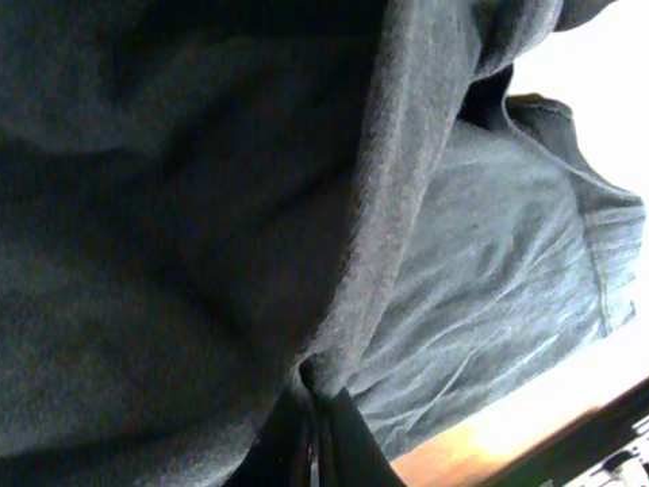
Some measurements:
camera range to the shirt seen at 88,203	13.2 centimetres
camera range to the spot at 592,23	15.9 centimetres
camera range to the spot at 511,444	34.3 centimetres
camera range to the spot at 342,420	7.2 centimetres
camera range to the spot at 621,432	35.6 centimetres
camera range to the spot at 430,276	19.6 centimetres
